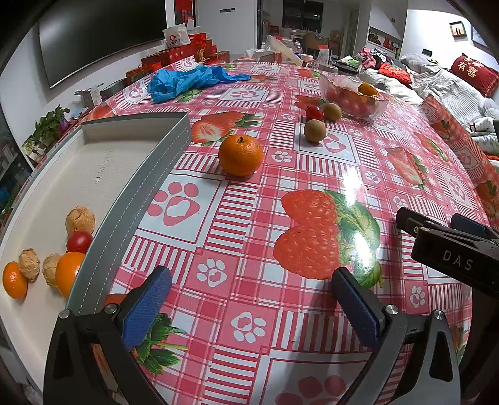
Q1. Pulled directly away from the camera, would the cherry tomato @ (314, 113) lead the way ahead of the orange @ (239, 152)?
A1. Yes

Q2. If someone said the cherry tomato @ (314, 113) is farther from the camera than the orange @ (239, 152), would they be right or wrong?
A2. Right

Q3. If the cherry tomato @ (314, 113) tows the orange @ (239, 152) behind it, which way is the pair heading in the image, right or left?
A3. Right

